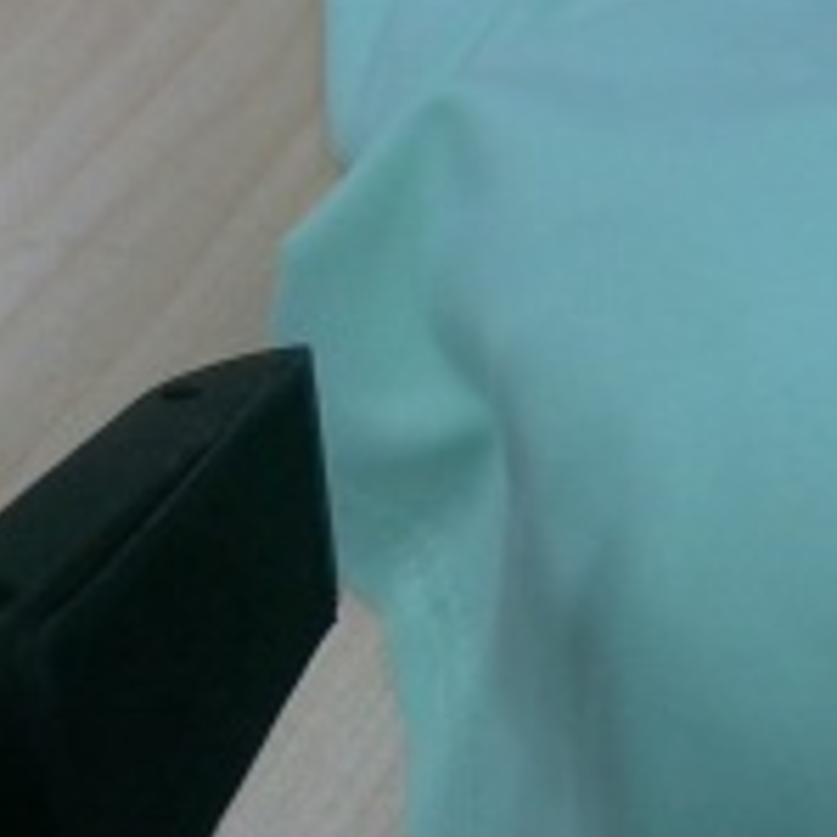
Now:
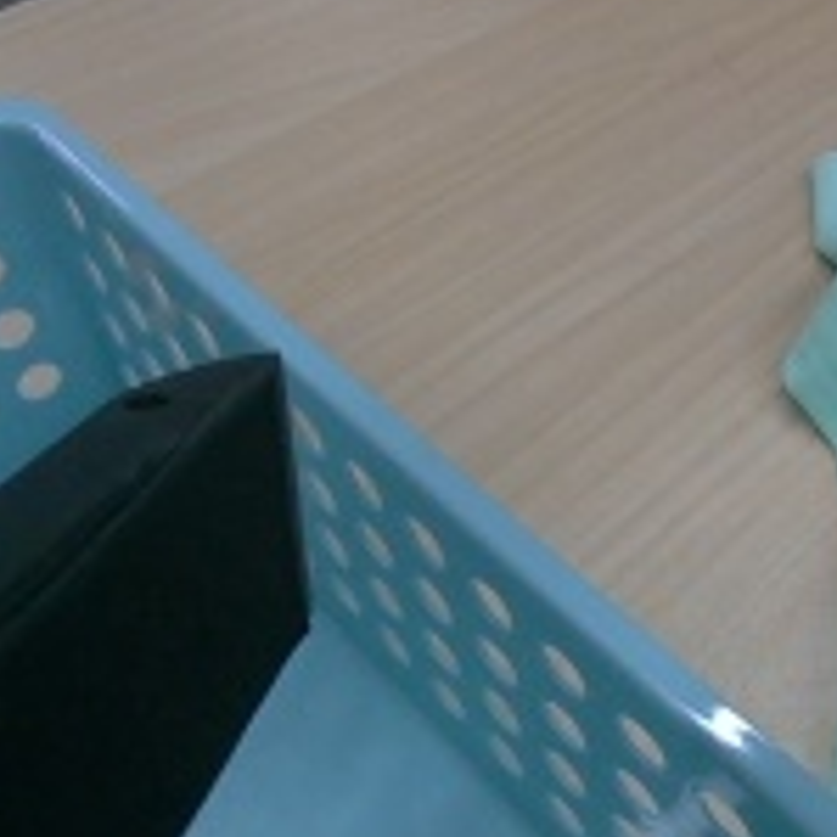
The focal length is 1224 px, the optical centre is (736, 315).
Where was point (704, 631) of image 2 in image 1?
out of view
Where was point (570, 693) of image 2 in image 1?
out of view
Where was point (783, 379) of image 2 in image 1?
hidden
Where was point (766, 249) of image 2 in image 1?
[254, 168]
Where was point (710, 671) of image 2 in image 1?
out of view
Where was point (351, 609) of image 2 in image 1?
out of view
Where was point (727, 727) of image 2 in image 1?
out of view
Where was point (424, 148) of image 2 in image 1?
out of view
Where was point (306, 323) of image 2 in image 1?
out of view
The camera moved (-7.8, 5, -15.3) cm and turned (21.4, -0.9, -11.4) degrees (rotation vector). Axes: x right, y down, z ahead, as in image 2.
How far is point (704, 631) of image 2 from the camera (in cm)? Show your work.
Match in image 1: out of view, so can't triangulate
Depth ≈ 25.2 cm
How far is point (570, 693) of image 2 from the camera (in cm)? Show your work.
Match in image 1: out of view, so can't triangulate
Depth ≈ 17.1 cm
